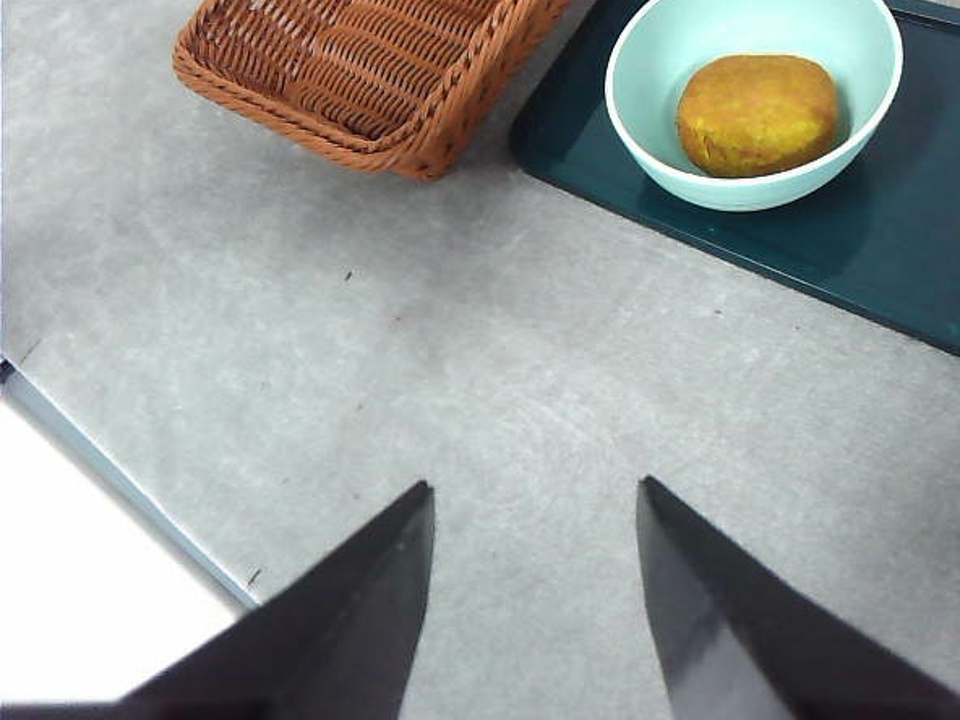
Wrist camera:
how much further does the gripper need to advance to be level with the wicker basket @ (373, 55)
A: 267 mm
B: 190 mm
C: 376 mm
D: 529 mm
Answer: C
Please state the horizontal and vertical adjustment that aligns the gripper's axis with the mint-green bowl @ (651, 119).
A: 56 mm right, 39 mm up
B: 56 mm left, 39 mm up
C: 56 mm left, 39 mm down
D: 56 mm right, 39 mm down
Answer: A
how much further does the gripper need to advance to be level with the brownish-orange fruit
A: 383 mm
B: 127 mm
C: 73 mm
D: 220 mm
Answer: D
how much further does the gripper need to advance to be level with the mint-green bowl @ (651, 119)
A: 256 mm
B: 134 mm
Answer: A
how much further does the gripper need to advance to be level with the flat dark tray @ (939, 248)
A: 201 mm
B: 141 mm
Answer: A
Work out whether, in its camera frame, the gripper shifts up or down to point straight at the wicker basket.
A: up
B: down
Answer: A
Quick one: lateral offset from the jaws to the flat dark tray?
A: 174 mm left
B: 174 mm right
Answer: B
